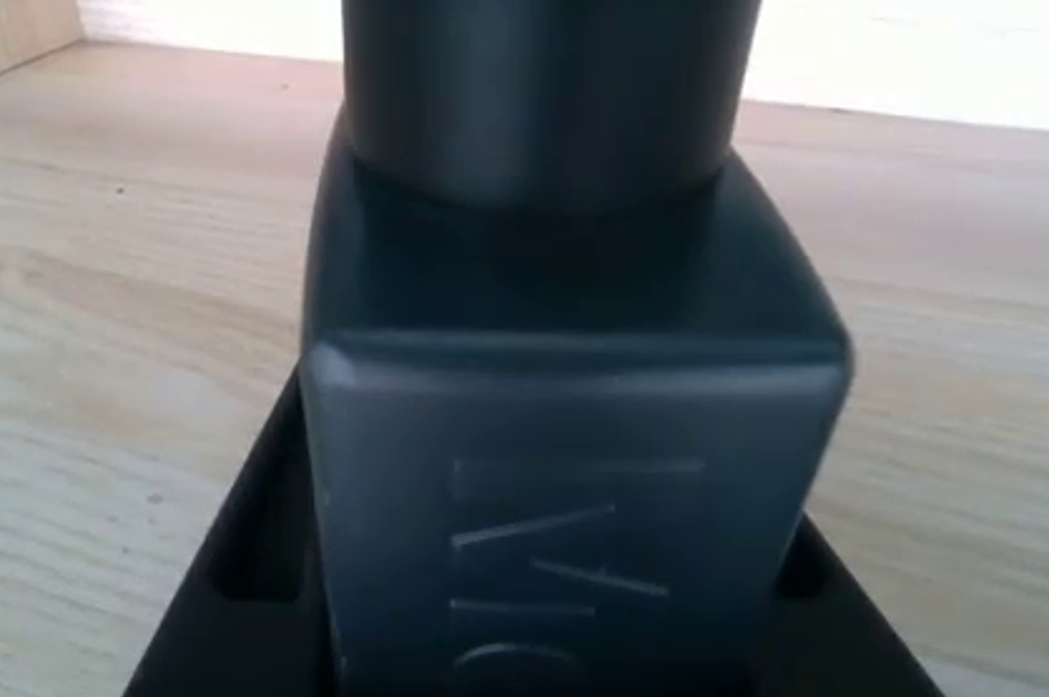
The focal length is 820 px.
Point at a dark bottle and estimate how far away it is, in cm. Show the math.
Position in the image: (575, 352)
Edge pixels: (304, 329), (841, 329)
Span in pixels = 841 - 304 = 537 px
Physical span ≈ 3.7 cm
Depth = focal length * physical span / span in pixels = 820 * 3.7 / 537 = 5.6 cm
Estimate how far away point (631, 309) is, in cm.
5.6
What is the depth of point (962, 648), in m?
0.14
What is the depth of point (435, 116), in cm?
6.2
